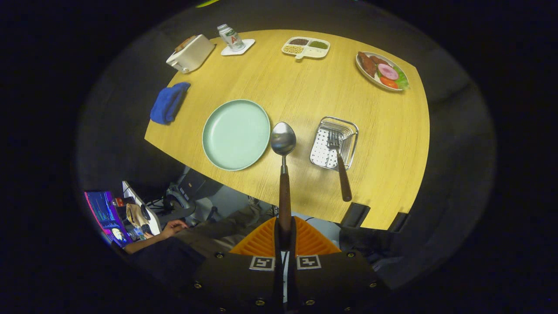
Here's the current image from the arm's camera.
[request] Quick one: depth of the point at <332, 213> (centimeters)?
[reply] ~32.4 centimeters
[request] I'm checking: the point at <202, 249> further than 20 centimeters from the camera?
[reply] yep
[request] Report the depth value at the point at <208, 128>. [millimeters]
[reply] ~368 millimeters
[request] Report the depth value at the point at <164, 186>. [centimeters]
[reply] ~120.2 centimeters
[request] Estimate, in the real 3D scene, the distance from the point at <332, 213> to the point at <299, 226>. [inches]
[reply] ~9.8 inches
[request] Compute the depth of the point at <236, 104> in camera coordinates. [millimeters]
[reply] ~357 millimeters
